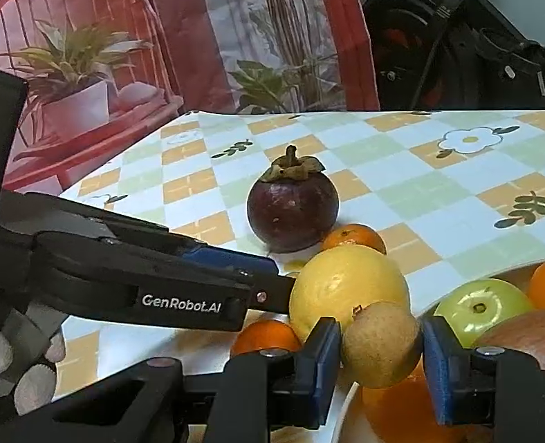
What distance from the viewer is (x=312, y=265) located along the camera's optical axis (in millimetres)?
229

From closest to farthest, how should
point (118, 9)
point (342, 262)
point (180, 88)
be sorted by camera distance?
point (342, 262) < point (118, 9) < point (180, 88)

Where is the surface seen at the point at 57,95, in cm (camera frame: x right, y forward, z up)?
(-42.5, 91.9, 23.3)

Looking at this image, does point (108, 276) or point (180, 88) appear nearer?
point (108, 276)

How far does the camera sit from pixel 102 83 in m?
0.96

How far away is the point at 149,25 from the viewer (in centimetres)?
96.6

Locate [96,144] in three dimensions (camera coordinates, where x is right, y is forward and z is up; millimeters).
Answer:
(-358, 988, 148)

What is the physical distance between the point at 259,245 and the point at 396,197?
0.10 m

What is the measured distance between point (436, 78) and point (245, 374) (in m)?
1.24

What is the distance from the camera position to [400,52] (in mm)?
1243

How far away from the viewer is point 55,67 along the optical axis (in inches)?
35.44

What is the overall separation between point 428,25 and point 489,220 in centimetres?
94.7

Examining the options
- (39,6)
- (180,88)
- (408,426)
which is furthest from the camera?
(180,88)

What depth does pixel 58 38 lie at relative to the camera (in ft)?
2.90

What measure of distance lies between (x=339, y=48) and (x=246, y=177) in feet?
2.67

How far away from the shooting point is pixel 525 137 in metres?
0.39

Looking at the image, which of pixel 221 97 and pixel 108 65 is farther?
pixel 221 97

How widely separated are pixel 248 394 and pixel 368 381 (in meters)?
0.06

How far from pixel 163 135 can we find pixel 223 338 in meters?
0.45

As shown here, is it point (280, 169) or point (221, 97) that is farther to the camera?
point (221, 97)

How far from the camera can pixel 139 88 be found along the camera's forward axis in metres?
1.00

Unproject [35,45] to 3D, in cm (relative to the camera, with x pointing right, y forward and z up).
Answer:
(-46.2, 86.5, 31.8)

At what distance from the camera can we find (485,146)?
39.6cm
